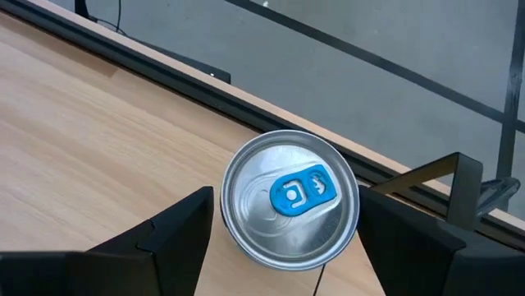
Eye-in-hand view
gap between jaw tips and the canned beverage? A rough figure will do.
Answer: roughly 1 centimetre
